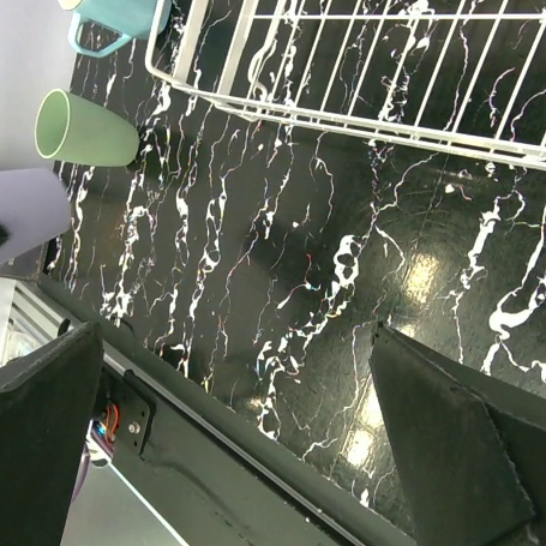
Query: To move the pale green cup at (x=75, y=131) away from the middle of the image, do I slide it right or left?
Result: Left.
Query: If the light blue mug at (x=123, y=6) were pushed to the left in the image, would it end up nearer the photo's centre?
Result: No.
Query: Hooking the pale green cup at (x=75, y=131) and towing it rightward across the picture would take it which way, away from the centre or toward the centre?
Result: Toward the centre.
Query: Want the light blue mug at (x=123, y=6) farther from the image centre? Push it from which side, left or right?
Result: Right.
